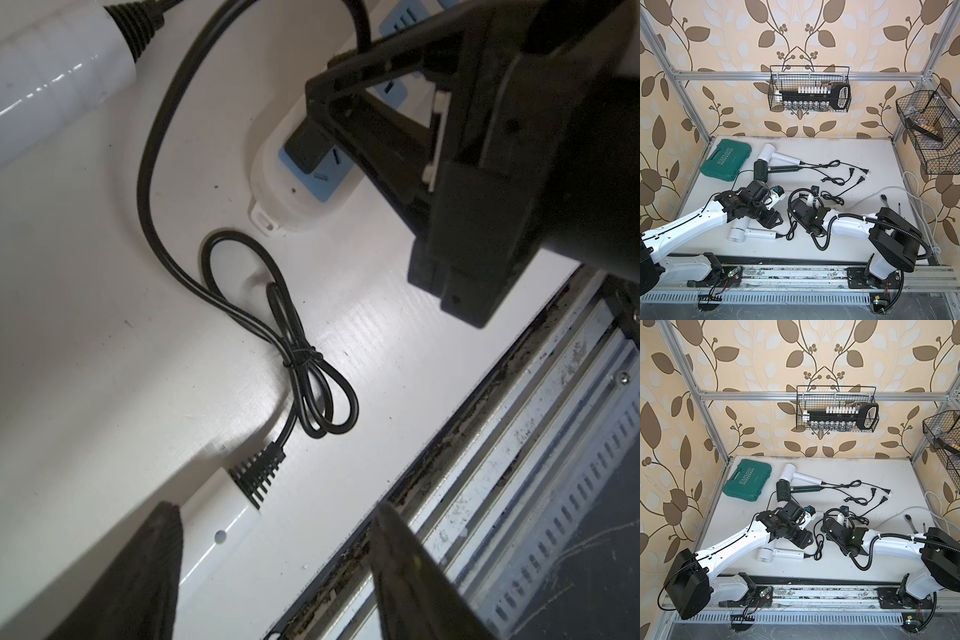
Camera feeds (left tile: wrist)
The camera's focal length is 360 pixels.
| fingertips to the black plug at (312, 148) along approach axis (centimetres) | 13.7 |
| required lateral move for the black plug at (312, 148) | right |
